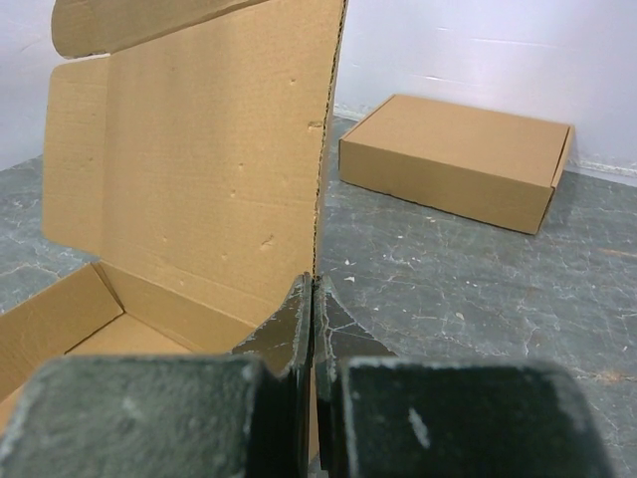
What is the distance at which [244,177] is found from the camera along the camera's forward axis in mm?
210

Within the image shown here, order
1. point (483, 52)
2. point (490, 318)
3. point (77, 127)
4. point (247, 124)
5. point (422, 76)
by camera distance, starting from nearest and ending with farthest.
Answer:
point (247, 124) < point (77, 127) < point (490, 318) < point (483, 52) < point (422, 76)

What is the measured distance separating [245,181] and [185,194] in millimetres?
52

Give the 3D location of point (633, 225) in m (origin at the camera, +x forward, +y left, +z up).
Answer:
(0.449, -0.368, 0.017)

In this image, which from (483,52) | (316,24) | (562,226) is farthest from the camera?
(483,52)

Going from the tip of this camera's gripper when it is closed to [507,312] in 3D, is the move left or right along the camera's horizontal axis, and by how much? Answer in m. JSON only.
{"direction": "right", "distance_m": 0.178}

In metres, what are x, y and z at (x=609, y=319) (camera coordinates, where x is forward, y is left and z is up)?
(0.350, -0.265, -0.072)

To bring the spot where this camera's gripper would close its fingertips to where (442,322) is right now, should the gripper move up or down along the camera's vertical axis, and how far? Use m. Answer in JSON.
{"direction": "down", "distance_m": 0.058}

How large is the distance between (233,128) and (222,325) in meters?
0.122

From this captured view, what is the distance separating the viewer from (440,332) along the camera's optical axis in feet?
1.137

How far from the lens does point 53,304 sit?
0.324 m

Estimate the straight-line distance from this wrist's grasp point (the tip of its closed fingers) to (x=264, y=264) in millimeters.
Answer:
68

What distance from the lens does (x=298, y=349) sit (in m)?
0.080

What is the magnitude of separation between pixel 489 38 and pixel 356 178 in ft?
0.864

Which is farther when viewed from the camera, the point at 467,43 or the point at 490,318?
the point at 467,43

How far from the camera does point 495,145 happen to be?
1.570 ft

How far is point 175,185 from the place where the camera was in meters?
0.245

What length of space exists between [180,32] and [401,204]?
34.1 cm

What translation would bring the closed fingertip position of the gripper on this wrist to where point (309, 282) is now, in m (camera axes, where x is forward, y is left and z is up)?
(-0.016, 0.001, 0.002)

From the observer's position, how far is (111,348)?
34.0 centimetres

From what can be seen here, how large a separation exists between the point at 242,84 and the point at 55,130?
8.54 inches

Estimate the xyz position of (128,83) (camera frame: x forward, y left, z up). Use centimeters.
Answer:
(26.2, 12.9, 10.7)

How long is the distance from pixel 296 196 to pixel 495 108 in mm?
491

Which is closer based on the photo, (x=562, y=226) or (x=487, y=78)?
(x=562, y=226)

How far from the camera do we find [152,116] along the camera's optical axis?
0.250 metres

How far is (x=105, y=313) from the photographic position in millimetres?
358

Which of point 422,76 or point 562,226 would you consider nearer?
point 562,226
